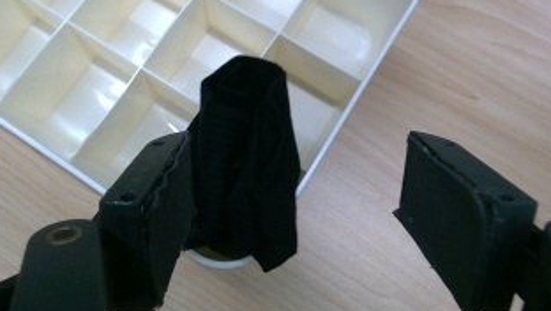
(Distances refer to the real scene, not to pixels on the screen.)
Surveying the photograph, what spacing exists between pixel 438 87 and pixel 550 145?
0.283 feet

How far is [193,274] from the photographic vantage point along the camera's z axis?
24.9cm

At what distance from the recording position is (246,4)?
28.4 centimetres

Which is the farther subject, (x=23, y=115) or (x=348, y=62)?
(x=348, y=62)

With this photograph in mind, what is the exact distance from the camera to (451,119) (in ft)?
0.90

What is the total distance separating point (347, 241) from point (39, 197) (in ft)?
0.68

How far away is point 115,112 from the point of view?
220 mm

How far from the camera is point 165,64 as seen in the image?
0.808 feet

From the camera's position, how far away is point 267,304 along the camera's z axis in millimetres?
247

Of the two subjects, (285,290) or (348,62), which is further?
(348,62)

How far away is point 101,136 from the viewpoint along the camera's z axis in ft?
0.73

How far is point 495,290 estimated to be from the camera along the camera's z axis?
72 mm

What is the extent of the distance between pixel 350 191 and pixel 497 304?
0.621ft

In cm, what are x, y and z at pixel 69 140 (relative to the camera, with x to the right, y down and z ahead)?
(-14.1, -1.0, 25.9)

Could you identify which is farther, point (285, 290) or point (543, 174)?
point (543, 174)

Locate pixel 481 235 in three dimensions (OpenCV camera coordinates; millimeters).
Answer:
(36, 14, 70)

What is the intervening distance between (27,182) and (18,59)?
0.09 m

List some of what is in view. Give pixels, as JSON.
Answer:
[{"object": "black cloth", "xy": [246, 161]}]
